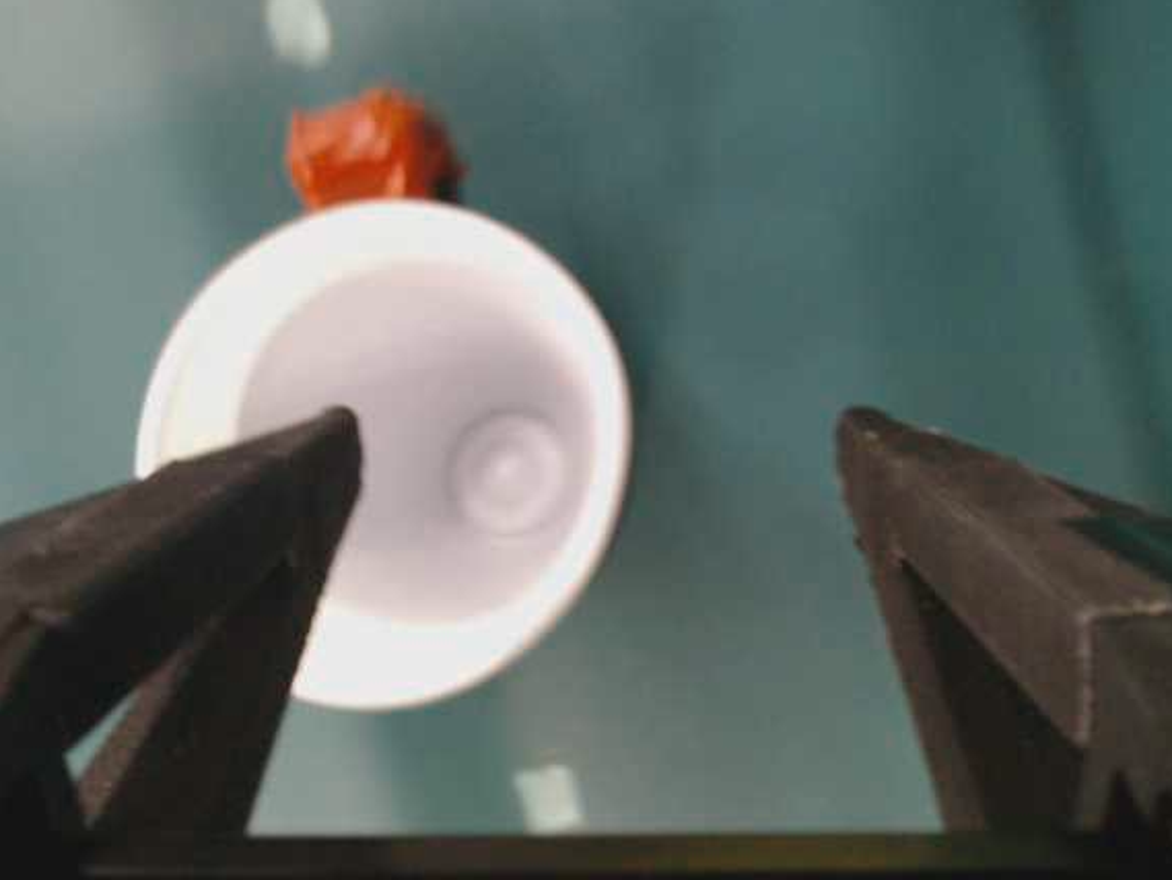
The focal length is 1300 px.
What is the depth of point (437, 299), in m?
0.230
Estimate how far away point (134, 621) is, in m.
0.075
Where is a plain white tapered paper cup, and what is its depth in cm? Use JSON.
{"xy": [406, 440], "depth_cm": 26.6}
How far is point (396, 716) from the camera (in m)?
0.307
